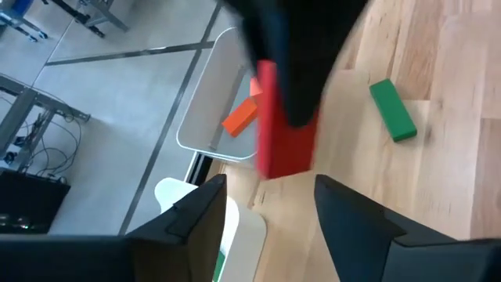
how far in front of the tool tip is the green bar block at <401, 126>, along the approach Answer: Still 16.5 centimeters.
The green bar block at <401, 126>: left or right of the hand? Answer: Going by the photo, right.
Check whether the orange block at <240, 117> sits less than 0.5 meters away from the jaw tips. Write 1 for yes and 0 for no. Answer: 1
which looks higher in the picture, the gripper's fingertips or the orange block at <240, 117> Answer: The orange block at <240, 117> is higher in the picture.
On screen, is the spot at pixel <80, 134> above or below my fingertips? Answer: In the image, the spot at pixel <80, 134> is above the fingertips.
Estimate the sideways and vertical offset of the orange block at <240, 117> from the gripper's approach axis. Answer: In the gripper's frame, pointing the fingers straight at the orange block at <240, 117> calls for a shift of 2.9 centimeters left and 4.0 centimeters down.
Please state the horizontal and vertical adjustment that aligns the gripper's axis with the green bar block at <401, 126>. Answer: Move the gripper 14.9 centimeters right and 2.0 centimeters down.
